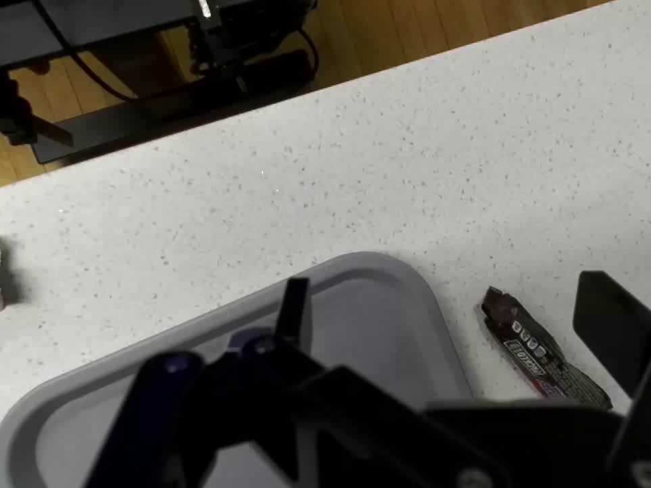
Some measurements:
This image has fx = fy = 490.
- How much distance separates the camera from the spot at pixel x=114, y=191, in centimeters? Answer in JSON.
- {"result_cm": 33.2}
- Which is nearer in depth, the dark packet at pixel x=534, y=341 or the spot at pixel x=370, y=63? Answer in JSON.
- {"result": "dark packet at pixel x=534, y=341"}
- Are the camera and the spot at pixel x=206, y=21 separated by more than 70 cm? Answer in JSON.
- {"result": false}
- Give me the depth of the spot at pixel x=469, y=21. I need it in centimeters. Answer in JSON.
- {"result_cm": 122.7}
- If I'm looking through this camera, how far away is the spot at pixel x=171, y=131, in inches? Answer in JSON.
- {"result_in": 43.1}
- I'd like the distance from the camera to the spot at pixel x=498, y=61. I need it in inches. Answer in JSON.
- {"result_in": 14.2}
